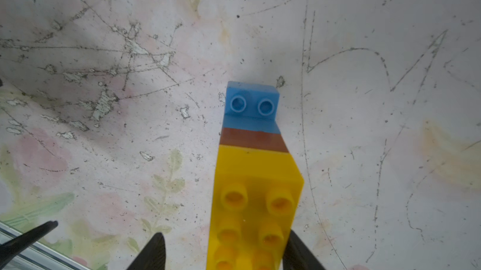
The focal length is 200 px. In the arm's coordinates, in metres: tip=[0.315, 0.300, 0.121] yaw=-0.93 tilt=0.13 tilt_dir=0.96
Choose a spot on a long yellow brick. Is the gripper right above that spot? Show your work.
Long yellow brick: pixel (254, 202)
Spot straight below the gripper: (222, 244)
Gap right in the picture ≈ 0.013 m
Gap up in the picture ≈ 0.029 m
Picture right, in the arm's axes = (cos(yaw), sin(yaw)) = (cos(-0.93), sin(-0.93)) = (0.598, -0.802)
Picture up, in the arm's axes = (-sin(yaw), cos(yaw)) = (0.802, 0.598)
Move = gap right * picture right + gap up * picture up = 0.013 * (0.598, -0.802) + 0.029 * (0.802, 0.598) = (0.031, 0.007) m
Target = tip + move = (0.315, 0.300) + (0.031, 0.007) = (0.346, 0.307) m
Length of the move = sqrt(0.031^2 + 0.007^2) = 0.032 m
Lined up (within 0.02 m)? 0.032 >= 0.02, so no
